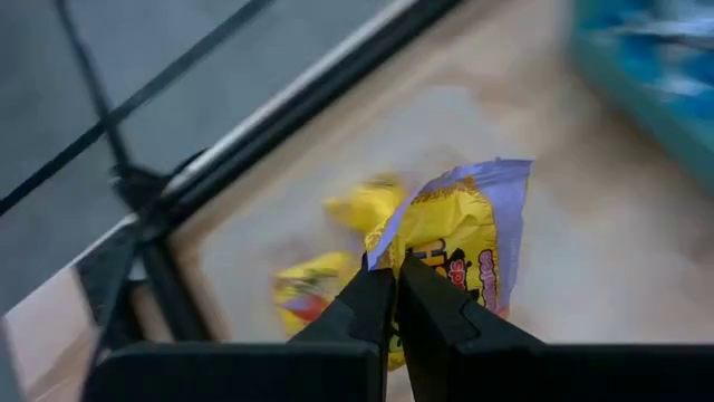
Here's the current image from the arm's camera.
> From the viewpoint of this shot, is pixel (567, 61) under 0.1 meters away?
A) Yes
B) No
B
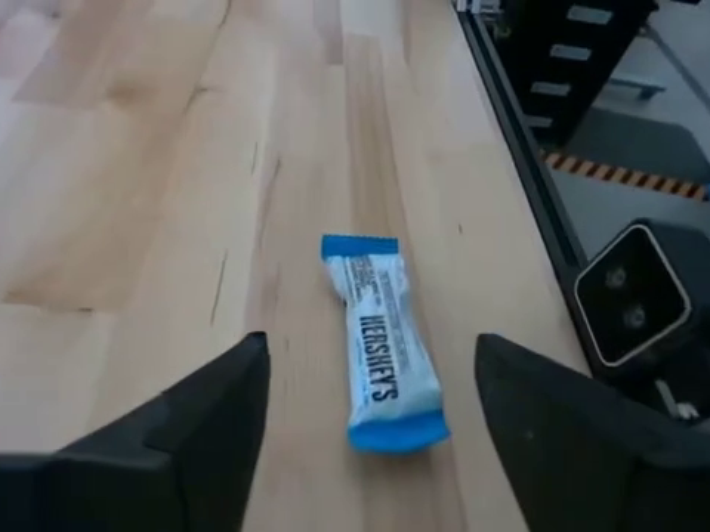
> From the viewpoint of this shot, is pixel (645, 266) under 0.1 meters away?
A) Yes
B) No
B
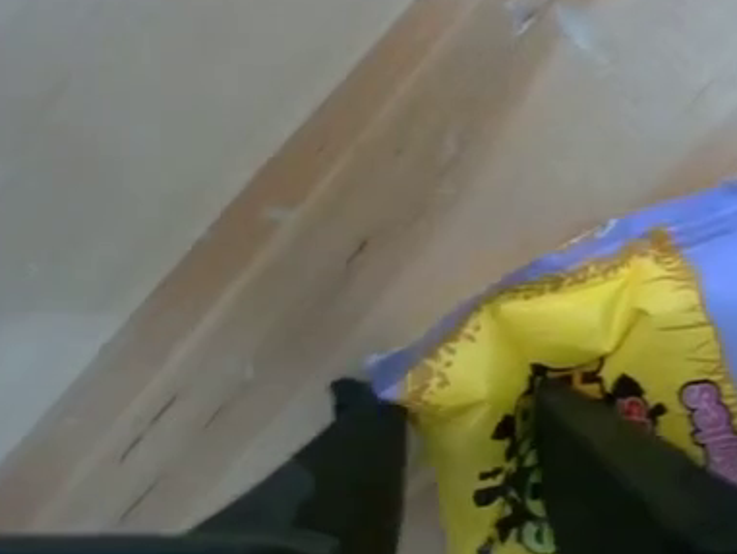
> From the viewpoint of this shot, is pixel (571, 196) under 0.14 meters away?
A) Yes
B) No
A
